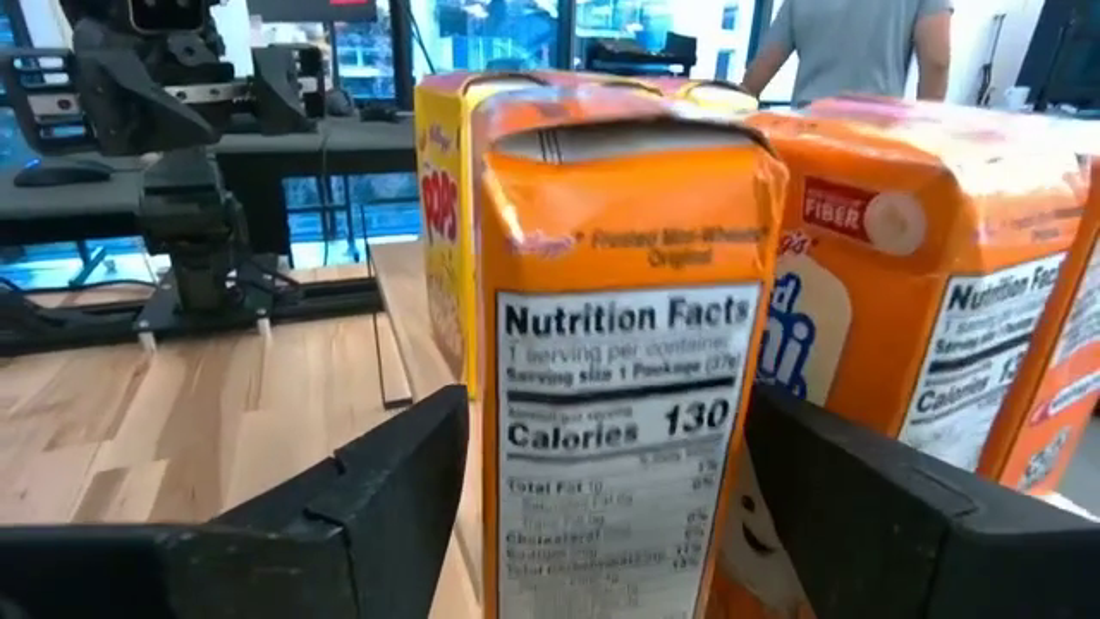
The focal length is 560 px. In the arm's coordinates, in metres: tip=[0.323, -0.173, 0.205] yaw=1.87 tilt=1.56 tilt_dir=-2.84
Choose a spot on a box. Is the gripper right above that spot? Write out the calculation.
Box: pixel (631, 191)
Spot straight below the gripper: below the picture
Error right in the picture ≈ -0.004 m
Error up in the picture ≈ -0.027 m, after correcting for the viewing angle (in raw pixels, the point is above the landing spot)
Picture right, in the arm's axes = (cos(yaw), sin(yaw)) = (cos(1.87), sin(1.87)) = (-0.295, 0.956)
Picture up, in the arm's axes = (-sin(yaw), cos(yaw)) = (-0.956, -0.295)
Move = error right × picture right + error up × picture up = -0.004 × (-0.295, 0.956) + (-0.027) × (-0.956, -0.295) = (0.027, 0.004) m
New position = tip + move = (0.323, -0.173) + (0.027, 0.004) = (0.350, -0.169) m
Distance to move = √(0.027² + 0.004²) = 0.027 m
Lined up (within 0.02 m)? 0.027 ≥ 0.02, so no
